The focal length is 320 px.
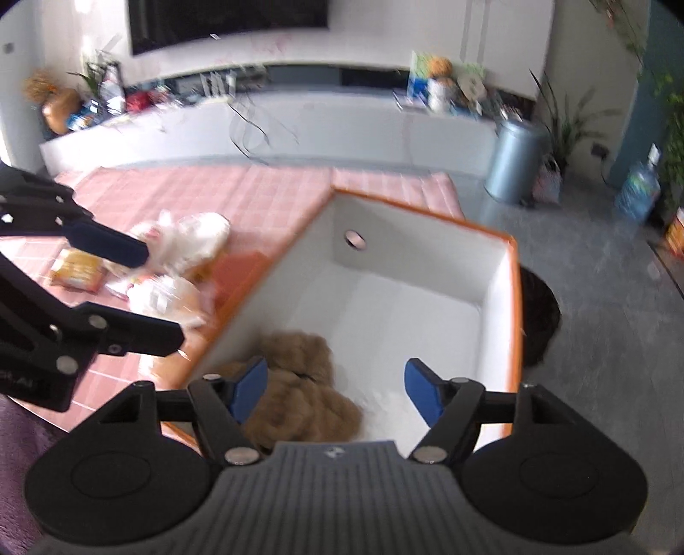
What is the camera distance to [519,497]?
0.126ft

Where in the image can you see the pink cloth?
[193, 192]

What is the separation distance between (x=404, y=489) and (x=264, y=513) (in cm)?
2.3

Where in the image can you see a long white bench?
(342, 124)

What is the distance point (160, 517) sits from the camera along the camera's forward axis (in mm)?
33

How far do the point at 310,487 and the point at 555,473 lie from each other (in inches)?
1.79

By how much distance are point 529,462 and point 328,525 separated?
0.131 feet

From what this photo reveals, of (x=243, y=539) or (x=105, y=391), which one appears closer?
(x=243, y=539)

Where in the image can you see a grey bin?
(513, 162)

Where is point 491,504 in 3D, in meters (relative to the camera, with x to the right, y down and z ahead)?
(0.024, 0.035, 0.038)

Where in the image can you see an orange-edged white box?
(500, 299)

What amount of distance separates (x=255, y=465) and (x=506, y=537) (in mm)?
45

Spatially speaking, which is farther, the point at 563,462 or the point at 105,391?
the point at 105,391

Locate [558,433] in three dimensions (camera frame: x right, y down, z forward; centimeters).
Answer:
(4.9, 3.3, 5.4)

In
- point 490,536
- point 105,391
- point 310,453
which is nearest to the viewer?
point 490,536

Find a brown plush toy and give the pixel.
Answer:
(299, 393)

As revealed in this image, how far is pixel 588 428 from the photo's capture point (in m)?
0.053

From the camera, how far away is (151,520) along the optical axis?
32 millimetres

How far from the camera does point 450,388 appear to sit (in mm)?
99

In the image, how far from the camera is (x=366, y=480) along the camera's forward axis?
0.158 feet

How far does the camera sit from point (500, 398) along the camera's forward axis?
3.43 inches

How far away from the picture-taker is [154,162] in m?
1.462

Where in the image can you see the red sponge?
[240,269]
